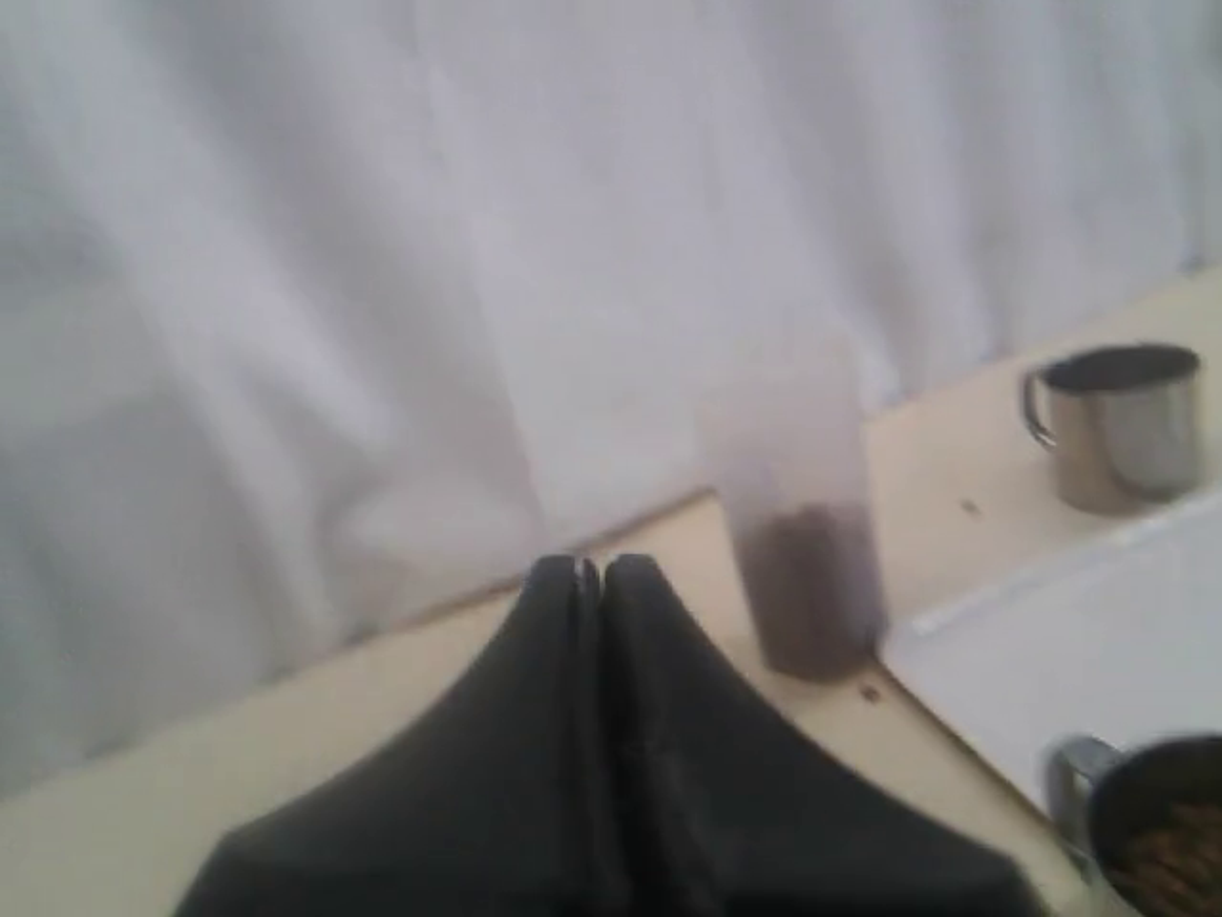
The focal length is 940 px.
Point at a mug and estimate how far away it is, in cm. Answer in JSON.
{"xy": [1121, 430], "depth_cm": 52.2}
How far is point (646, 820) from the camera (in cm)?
6.2
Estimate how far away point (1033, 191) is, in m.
0.781
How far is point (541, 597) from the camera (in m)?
0.101
